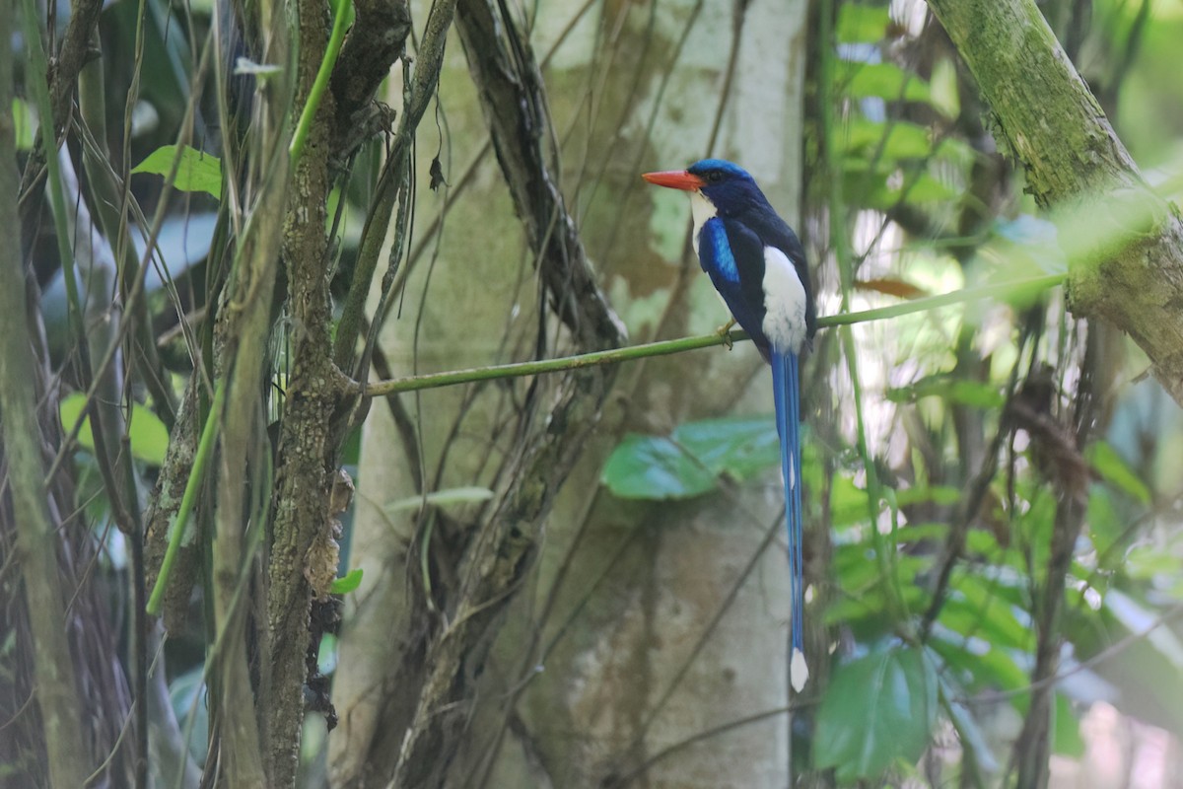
(1) Judging by the image, how wide do you think the kingfisher seen at x=759, y=310 is, in centimetres? A rough figure will do. Format: JSON
Solution: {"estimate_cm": 6}
(2) How wide does the large broad leaf seen at x=691, y=459 measure, in centimetres? A rough figure will do. Format: JSON
Solution: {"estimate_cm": 5}
(3) how long is the large broad leaf seen at x=691, y=459
Give it in centimetres. A rough figure will do. Format: JSON
Solution: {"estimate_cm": 13}
(4) How far back from the lens is the large broad leaf seen at x=691, y=459, in centimetres? A rough figure will do. Format: JSON
Solution: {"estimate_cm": 117}
(5) How far off is the large broad leaf seen at x=691, y=459 from the kingfisher seen at x=759, y=310, in centimetres? A rough figure will do. Format: JSON
Solution: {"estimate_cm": 17}
